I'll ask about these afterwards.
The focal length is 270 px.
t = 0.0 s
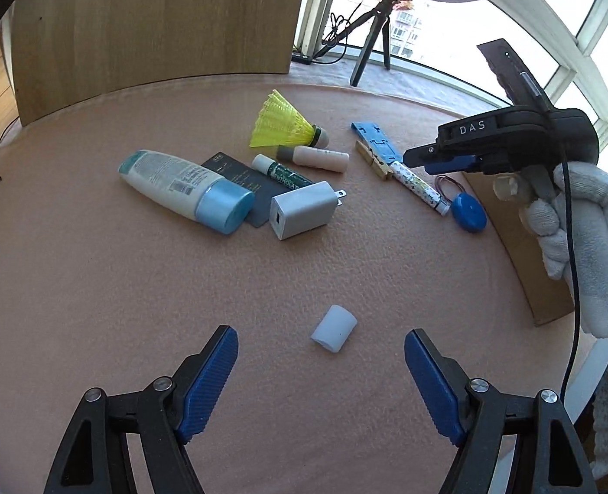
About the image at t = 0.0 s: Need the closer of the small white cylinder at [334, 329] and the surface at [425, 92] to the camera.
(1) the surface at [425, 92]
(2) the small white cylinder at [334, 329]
2

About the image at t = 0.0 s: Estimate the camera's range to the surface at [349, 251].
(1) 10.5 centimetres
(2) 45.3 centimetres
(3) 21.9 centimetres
3

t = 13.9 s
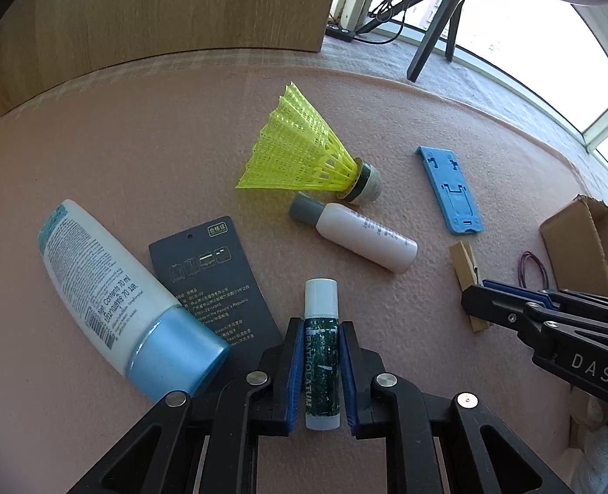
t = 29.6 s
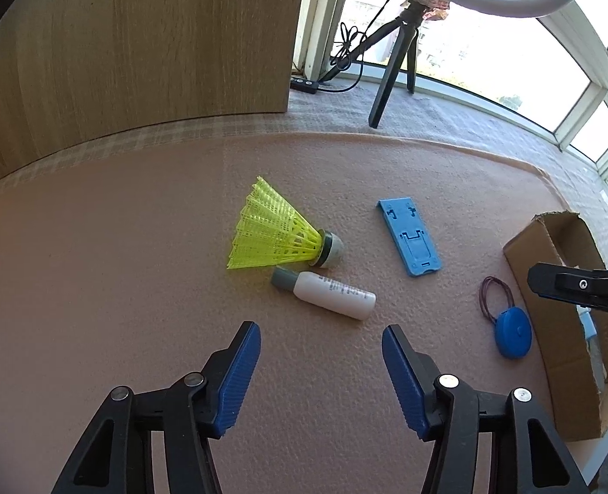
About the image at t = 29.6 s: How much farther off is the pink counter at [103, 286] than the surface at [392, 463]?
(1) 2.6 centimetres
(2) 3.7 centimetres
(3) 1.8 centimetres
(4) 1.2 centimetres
2

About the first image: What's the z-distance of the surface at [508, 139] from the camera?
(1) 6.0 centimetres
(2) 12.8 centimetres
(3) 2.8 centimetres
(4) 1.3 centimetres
2

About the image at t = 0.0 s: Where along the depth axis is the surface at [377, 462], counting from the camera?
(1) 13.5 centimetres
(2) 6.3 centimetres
1

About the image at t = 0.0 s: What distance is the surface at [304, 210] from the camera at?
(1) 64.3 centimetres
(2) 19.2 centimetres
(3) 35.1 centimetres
2

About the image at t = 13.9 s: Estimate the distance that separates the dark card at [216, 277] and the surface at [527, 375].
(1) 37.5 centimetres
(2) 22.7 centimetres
2

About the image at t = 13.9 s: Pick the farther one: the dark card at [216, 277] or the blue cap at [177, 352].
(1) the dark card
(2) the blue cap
1

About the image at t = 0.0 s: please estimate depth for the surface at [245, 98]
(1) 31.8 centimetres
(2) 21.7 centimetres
1

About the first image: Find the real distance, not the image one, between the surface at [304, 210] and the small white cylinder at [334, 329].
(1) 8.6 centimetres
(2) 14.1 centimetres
1

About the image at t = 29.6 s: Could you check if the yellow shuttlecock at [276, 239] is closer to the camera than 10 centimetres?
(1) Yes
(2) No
2

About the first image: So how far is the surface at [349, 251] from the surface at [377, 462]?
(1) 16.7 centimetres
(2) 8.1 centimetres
1

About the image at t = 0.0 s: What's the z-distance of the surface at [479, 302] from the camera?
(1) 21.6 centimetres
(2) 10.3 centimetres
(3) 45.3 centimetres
1

